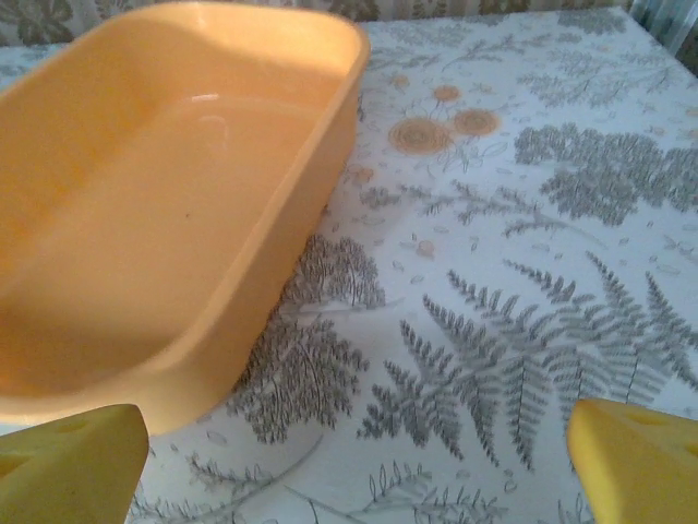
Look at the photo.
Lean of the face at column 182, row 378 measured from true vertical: 10 degrees
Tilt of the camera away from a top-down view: 38 degrees
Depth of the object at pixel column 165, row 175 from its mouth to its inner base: 6 centimetres
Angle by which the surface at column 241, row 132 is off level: 3 degrees
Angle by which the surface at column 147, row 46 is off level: 78 degrees
